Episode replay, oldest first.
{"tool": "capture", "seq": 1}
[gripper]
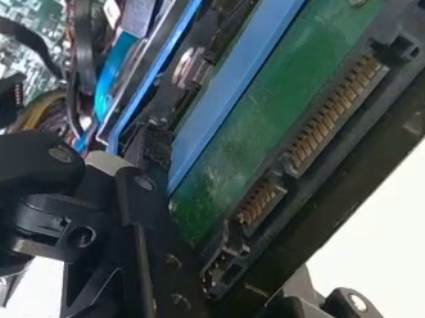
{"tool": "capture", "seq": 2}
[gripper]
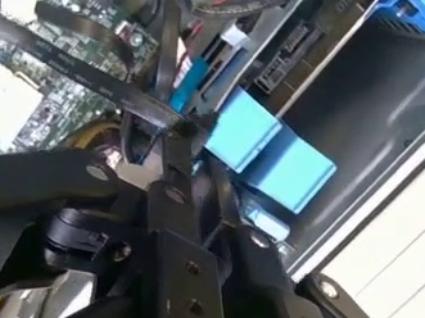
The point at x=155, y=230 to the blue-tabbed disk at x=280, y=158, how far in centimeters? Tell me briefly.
Straight line: 11.4 cm.
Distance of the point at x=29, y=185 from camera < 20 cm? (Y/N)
Y
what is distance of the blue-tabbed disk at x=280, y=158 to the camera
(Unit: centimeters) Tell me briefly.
Looks like 20.7 cm.
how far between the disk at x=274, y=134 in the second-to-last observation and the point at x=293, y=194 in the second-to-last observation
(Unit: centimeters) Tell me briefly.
Close to 1.5 cm.
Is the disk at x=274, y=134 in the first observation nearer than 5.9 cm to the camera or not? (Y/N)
N
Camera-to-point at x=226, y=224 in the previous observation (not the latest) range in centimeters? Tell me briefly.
10.6 cm from the camera.
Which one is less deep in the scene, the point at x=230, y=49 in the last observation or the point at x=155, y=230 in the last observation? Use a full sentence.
It looks like the point at x=155, y=230 in the last observation is nearer.
